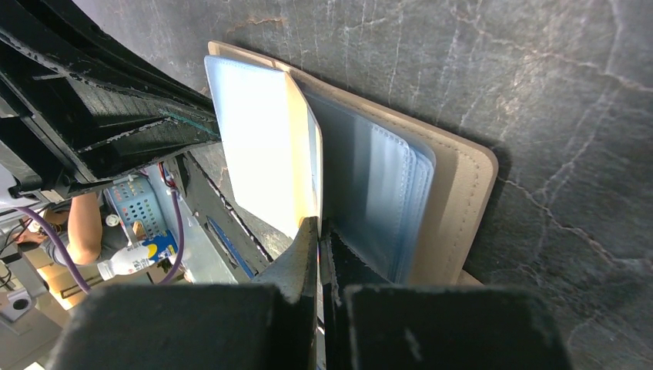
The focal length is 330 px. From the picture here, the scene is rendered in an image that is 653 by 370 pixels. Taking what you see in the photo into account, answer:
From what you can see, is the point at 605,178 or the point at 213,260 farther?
the point at 213,260

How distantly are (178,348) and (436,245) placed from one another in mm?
87

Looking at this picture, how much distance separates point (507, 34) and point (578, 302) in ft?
0.21

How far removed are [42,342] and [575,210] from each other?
1.00 meters

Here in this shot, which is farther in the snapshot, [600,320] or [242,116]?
[242,116]

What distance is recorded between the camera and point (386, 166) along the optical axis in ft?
0.34

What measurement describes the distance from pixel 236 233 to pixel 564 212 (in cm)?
28.0

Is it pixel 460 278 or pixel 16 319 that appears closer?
pixel 460 278

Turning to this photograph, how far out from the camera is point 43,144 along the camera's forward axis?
168mm

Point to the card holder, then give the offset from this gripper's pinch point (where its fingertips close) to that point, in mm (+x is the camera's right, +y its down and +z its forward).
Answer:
[258, 130], offset (-32, -45, 18)

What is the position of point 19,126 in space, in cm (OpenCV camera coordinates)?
(-14.5, -2.8, 15.7)

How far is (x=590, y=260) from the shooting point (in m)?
0.07

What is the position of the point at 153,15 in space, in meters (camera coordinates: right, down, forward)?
(-0.139, -0.139, 0.268)

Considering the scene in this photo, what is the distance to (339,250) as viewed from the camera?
102 millimetres

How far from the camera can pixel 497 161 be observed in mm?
80

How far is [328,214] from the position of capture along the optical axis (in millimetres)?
143

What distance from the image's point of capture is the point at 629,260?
6.7 cm

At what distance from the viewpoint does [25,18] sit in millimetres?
136
